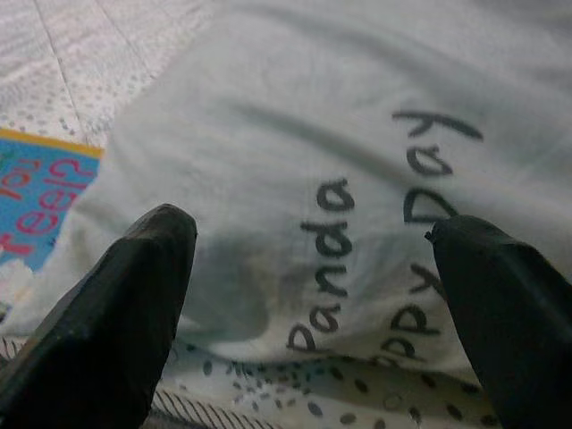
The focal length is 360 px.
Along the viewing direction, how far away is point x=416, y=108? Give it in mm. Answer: 150 millimeters
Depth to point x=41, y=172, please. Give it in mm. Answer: 322 millimeters
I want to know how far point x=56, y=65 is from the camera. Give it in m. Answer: 0.477 meters
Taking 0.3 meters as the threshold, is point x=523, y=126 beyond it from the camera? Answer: No
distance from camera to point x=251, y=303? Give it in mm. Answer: 178 millimeters
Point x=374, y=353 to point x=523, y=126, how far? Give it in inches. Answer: 4.7 inches
